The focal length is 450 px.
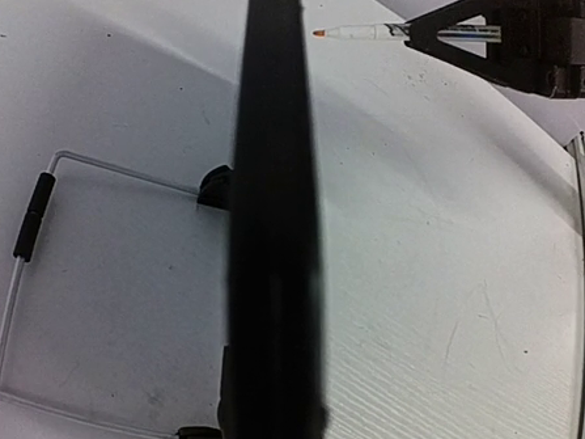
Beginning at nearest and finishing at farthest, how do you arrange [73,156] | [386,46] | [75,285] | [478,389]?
[75,285] < [73,156] < [478,389] < [386,46]

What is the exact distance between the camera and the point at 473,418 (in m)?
0.28

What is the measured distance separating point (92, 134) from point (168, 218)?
3.29 inches

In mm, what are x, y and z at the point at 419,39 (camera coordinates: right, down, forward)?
(73, -102, 234)

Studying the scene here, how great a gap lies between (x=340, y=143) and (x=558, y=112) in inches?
18.05

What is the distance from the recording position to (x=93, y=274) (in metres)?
0.23

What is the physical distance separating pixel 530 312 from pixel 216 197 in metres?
0.30

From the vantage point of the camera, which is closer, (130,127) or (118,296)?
(118,296)

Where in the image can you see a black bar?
(271, 228)

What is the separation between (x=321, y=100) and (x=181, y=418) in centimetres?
29.7

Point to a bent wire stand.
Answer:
[35,216]

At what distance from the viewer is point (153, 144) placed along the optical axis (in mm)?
298

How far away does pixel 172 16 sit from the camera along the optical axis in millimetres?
389

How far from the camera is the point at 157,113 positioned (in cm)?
31.6

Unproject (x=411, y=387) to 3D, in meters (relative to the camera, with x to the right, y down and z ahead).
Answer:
(0.079, 0.111, 0.275)

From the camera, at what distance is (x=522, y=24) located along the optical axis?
0.720 feet

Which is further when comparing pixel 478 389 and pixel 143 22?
pixel 143 22

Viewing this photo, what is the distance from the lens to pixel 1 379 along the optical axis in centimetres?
18.2

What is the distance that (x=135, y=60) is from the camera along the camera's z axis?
338 mm
